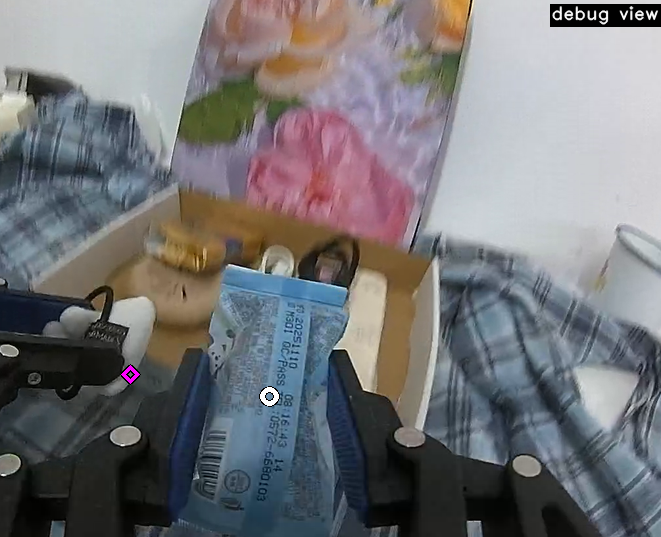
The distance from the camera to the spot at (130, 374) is 14.3 cm.
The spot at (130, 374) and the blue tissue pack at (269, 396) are 8.6 cm apart.
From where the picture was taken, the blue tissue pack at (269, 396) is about 8.9 cm away.
